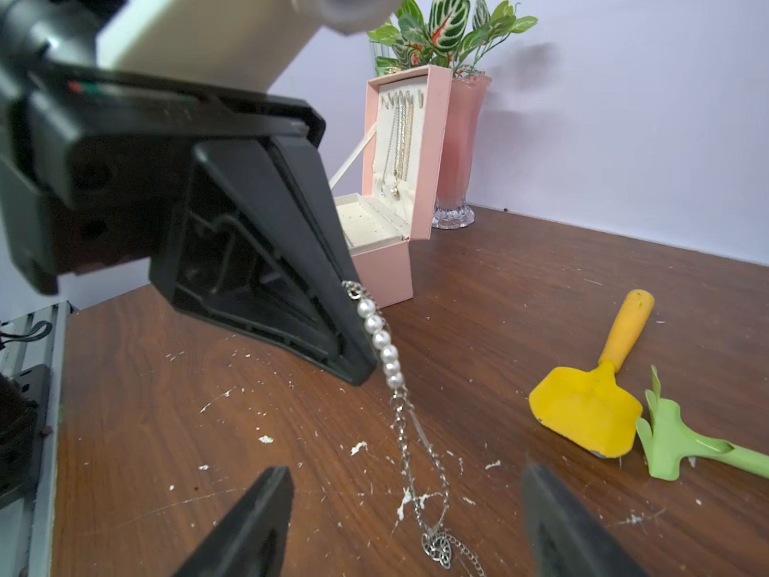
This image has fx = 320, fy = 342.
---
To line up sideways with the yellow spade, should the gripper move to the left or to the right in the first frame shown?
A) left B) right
B
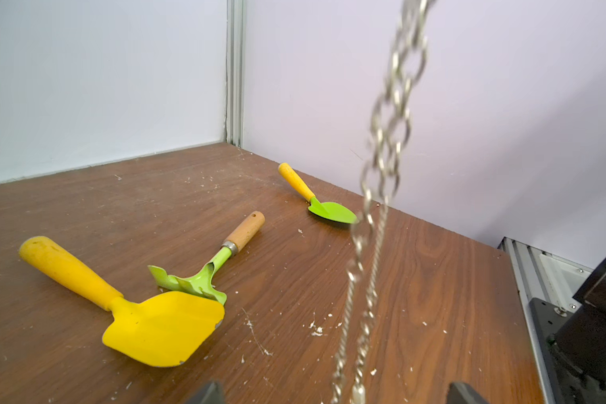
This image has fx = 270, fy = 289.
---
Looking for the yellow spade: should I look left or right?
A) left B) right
A
